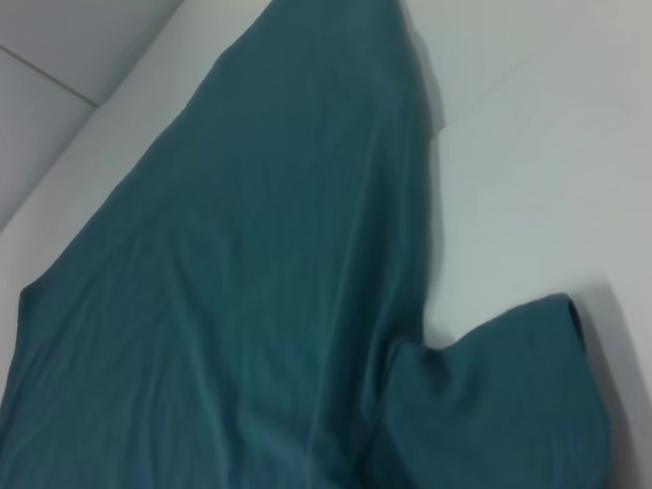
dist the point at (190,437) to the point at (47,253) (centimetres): 52.2
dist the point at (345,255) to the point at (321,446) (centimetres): 10.2
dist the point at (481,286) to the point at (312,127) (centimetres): 21.0
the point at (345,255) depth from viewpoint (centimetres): 37.9
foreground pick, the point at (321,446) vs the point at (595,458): point at (595,458)
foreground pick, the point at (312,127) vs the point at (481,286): point at (481,286)
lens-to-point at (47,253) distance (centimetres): 86.5
